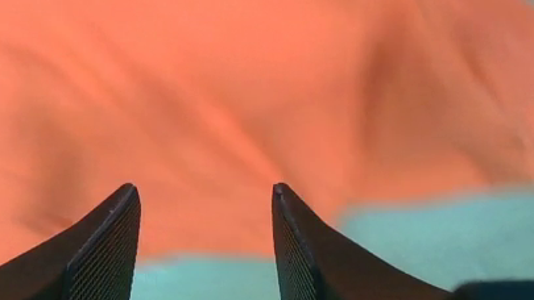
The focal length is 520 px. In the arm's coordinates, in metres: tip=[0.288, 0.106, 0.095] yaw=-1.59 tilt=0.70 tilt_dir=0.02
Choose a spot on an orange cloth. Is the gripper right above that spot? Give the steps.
Orange cloth: at (207, 7)
Going straight down, the gripper lands at: (217, 137)
Gap right in the image ≈ -0.003 m
Gap up in the image ≈ 0.058 m
Image right, in the arm's axes = (cos(yaw), sin(yaw)) = (cos(-1.59), sin(-1.59)) = (-0.019, -1.000)
Image up, in the arm's axes = (-sin(yaw), cos(yaw)) = (1.000, -0.019)
Move = gap right × image right + gap up × image up = -0.003 × (-0.019, -1.000) + 0.058 × (1.000, -0.019) = (0.058, 0.002) m
Goal = tip + move = (0.288, 0.106) + (0.058, 0.002) = (0.346, 0.108) m
Distance to move = √(0.058² + 0.002²) = 0.058 m
Lined up (within 0.02 m)? 0.058 ≥ 0.02, so no
